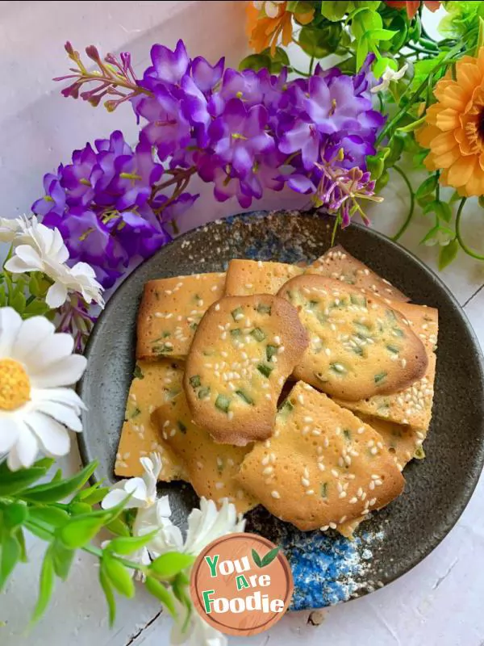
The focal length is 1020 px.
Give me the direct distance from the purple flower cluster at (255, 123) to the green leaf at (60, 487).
about 22.0 cm
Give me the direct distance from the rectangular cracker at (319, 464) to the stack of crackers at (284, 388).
about 4.6 cm
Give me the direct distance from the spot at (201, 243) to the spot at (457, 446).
about 17.8 cm
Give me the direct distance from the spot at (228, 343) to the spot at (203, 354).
about 1.4 cm
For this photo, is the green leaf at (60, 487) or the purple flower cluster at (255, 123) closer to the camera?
the green leaf
